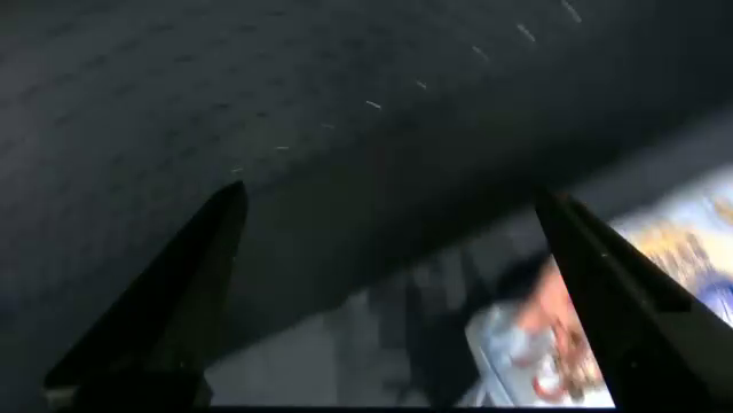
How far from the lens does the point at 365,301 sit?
1.086 feet

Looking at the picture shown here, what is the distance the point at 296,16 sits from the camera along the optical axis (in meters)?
0.311

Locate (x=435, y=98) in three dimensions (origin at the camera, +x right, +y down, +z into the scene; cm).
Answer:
(7.8, -12.4, 41.2)

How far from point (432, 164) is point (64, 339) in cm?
43.6

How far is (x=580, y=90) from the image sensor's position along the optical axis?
384 millimetres

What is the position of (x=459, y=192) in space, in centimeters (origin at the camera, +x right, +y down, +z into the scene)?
(9.2, -1.8, 36.3)

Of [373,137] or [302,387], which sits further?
[373,137]

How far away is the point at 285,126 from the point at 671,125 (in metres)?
0.360

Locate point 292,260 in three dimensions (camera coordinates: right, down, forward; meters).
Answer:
(-0.072, 0.050, 0.374)

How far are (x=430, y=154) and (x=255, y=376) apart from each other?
0.268m

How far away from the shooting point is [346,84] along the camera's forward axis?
1.208 feet

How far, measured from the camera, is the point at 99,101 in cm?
31.2

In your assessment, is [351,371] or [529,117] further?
[529,117]

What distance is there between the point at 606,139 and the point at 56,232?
0.561 m

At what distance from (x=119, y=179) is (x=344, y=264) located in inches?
9.38

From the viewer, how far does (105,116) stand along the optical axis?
1.056 feet

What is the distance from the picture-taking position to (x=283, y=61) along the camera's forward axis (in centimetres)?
33.4

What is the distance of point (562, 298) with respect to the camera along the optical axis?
0.189 m

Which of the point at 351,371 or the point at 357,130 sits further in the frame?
the point at 357,130

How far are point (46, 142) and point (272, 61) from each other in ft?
0.681

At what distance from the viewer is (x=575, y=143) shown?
0.355 m
